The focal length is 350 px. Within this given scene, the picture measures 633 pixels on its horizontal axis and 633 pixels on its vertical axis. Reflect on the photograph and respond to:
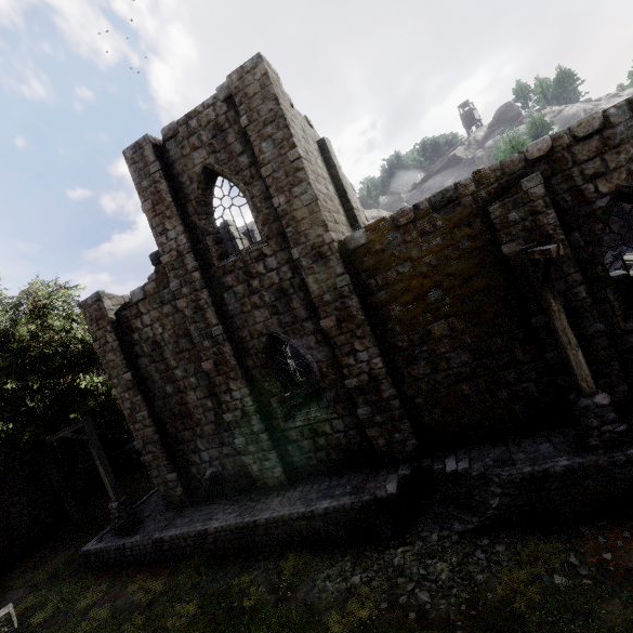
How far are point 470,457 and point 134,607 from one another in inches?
425

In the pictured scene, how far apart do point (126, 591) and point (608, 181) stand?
59.5 feet

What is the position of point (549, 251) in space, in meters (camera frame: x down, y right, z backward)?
(-1.22, 4.36, -6.54)

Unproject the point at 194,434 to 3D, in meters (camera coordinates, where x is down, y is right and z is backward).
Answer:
(4.54, -4.73, -13.37)

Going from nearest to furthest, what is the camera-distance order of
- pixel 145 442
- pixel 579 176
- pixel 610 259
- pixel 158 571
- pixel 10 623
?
pixel 10 623, pixel 579 176, pixel 158 571, pixel 145 442, pixel 610 259

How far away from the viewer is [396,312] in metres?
10.3

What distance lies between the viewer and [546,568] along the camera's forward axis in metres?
7.05

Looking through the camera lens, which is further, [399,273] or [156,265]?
[156,265]

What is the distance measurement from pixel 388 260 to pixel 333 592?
28.0ft

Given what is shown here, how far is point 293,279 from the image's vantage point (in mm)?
11058

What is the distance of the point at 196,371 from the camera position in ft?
42.1

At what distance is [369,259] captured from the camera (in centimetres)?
1026

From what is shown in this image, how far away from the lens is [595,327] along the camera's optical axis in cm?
849

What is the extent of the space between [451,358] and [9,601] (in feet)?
62.5

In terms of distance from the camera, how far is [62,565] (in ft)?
46.5

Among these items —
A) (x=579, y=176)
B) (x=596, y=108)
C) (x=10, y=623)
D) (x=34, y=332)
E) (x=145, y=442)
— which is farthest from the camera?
(x=596, y=108)

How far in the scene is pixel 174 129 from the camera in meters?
11.6

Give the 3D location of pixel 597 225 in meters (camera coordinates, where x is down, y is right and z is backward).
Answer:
(-2.20, 6.79, -8.42)

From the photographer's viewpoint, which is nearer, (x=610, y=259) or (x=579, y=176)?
(x=579, y=176)

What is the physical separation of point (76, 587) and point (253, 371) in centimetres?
989

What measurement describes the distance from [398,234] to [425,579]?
844cm

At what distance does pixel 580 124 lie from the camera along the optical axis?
8.15 m

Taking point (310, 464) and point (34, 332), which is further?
point (34, 332)
